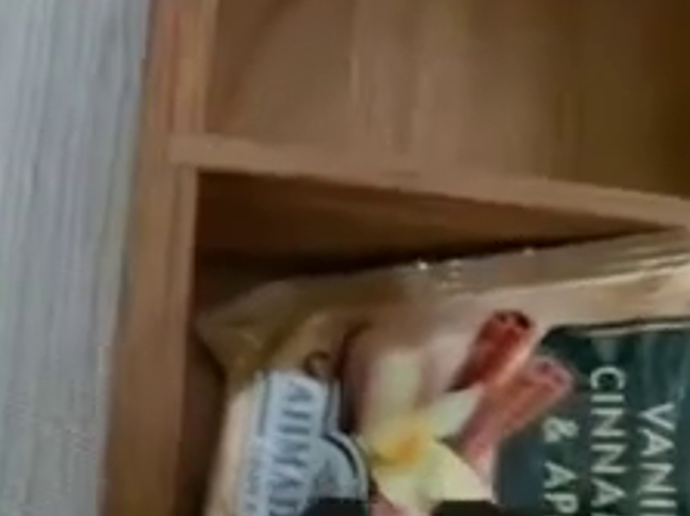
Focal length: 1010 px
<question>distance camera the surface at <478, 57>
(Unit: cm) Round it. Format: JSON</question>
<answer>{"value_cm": 17}</answer>
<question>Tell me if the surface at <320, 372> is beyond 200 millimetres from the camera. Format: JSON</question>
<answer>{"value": false}</answer>
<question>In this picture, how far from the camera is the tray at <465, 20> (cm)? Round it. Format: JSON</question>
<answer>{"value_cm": 17}</answer>
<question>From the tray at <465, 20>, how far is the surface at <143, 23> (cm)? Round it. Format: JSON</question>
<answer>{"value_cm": 5}</answer>
